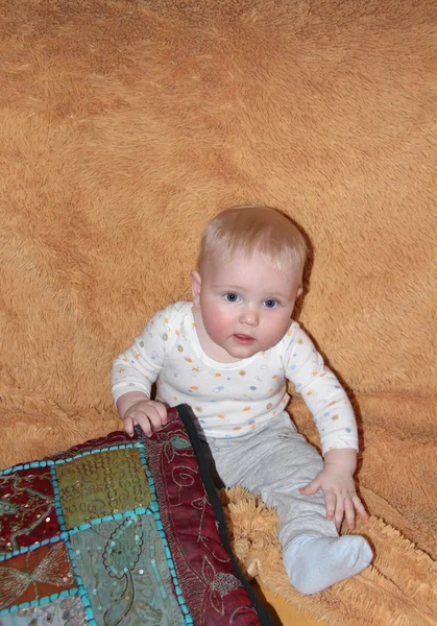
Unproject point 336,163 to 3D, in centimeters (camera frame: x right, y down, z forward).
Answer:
(19, -24, 109)

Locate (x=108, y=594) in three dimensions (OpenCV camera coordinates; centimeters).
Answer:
(-14, 35, 83)

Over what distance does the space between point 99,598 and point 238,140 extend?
71 centimetres

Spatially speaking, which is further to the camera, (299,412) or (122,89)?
(299,412)

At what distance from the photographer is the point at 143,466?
0.96 m

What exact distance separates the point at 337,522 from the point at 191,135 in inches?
25.8

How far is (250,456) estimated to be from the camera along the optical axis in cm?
117

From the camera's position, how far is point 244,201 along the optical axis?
111cm

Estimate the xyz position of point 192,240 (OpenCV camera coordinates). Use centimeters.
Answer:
(-4, -12, 114)

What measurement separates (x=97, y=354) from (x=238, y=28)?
596 millimetres

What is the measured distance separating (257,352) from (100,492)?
33 centimetres

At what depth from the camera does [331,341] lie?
1.20 meters

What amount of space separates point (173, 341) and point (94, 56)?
479 millimetres

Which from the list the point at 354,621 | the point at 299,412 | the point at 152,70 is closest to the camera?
the point at 354,621

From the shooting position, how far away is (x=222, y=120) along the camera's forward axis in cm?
109

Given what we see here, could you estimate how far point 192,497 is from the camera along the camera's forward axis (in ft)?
3.03

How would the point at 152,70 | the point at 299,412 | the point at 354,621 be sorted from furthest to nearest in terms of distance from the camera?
the point at 299,412 > the point at 152,70 > the point at 354,621

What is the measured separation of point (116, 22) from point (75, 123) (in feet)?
0.56

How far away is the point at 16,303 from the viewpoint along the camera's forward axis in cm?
114

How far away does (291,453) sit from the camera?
3.71ft

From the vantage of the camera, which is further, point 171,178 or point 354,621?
point 171,178

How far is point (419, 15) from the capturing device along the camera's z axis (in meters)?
1.07

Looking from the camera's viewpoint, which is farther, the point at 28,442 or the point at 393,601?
the point at 28,442
